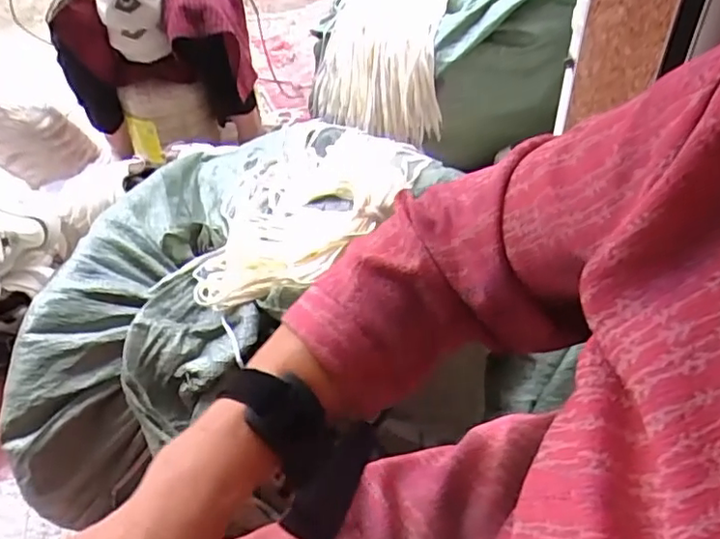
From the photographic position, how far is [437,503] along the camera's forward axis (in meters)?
0.393

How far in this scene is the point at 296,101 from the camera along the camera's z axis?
197.1 centimetres

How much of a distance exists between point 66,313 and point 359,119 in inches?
33.06

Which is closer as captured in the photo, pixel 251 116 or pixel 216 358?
pixel 216 358

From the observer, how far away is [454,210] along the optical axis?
0.350m

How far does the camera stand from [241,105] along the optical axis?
1.427 meters

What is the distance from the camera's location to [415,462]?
0.450 metres

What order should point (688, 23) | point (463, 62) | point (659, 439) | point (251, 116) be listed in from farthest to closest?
point (251, 116)
point (463, 62)
point (688, 23)
point (659, 439)

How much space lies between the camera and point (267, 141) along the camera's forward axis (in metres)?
0.994

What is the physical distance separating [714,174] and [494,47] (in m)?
1.135

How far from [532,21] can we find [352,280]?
1.092 m

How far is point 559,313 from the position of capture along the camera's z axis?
33.0 cm

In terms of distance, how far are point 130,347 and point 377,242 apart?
41.9 cm

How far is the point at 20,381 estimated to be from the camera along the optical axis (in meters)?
0.682

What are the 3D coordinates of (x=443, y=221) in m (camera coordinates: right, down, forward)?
(0.048, -0.028, 0.355)

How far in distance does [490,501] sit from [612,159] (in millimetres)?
230

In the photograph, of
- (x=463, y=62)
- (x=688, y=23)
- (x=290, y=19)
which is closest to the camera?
(x=688, y=23)

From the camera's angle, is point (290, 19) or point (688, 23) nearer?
point (688, 23)

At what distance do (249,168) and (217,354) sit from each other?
0.373 m

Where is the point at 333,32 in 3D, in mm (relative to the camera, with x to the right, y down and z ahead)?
(-59, -529, 1361)

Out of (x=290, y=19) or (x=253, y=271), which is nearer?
(x=253, y=271)

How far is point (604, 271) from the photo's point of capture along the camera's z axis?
24.1cm

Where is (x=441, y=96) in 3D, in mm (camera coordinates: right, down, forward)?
(167, -359, 1269)
